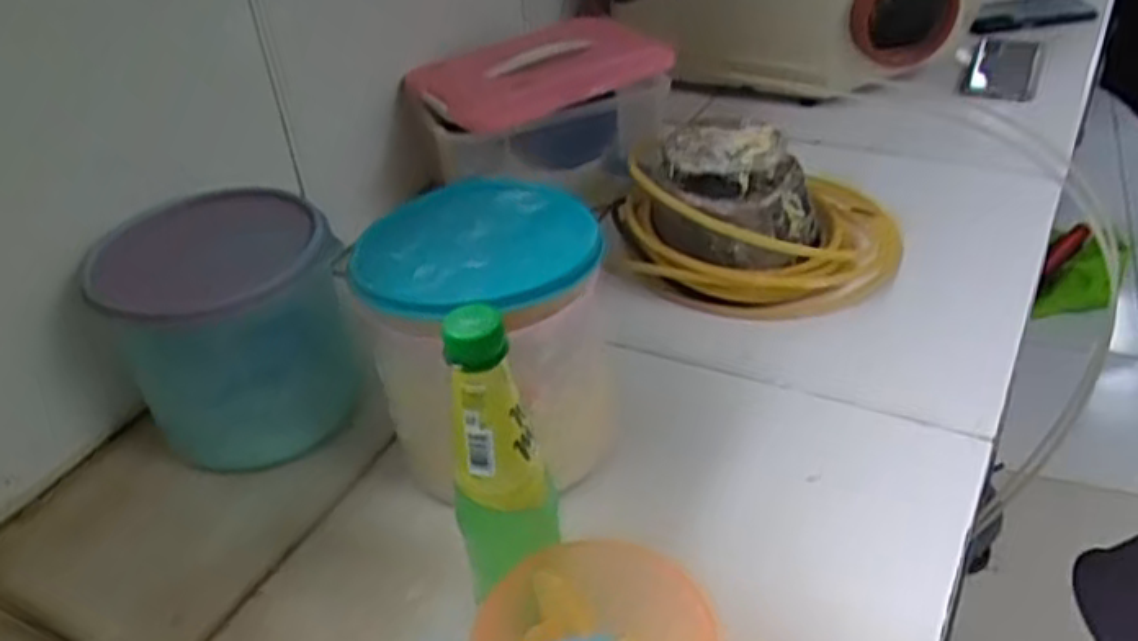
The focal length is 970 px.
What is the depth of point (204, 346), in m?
0.641
